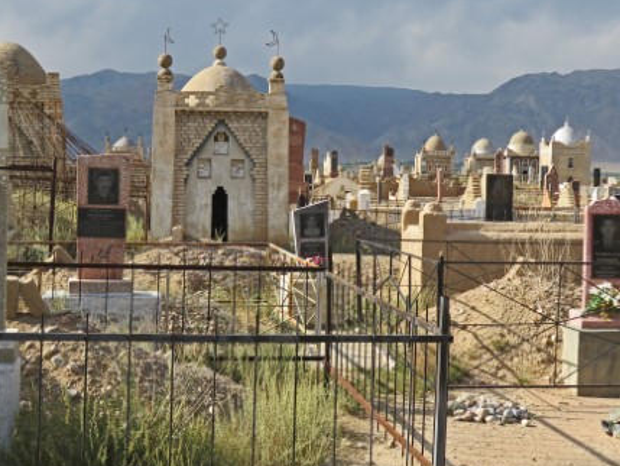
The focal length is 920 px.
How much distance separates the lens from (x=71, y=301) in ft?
43.8

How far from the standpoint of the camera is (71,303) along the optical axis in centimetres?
1331

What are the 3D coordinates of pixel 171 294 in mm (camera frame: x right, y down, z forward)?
(-2273, 1004, 15077)

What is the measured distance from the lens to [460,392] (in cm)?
1109

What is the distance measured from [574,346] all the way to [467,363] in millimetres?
1416

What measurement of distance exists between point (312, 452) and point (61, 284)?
10143mm

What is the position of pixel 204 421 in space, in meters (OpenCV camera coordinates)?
(-0.80, 1.42, 6.97)

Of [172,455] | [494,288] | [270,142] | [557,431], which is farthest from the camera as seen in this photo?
[270,142]

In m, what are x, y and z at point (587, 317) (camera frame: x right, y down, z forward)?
(3.55, 1.08, 11.74)

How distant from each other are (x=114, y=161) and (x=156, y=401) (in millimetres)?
8344

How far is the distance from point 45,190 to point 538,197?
87.9ft

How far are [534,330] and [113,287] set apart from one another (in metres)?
6.11

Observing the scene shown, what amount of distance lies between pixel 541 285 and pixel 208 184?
13693 millimetres

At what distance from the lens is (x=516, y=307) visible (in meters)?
13.1

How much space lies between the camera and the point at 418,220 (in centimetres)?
1809

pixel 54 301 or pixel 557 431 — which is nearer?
pixel 557 431

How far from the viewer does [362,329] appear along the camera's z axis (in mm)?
12546

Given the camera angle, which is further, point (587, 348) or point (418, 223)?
point (418, 223)

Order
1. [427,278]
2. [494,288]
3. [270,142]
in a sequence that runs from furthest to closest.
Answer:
[270,142] → [427,278] → [494,288]

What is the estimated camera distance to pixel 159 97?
2549cm

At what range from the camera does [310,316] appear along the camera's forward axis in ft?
47.0

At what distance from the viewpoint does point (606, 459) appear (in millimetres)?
8492
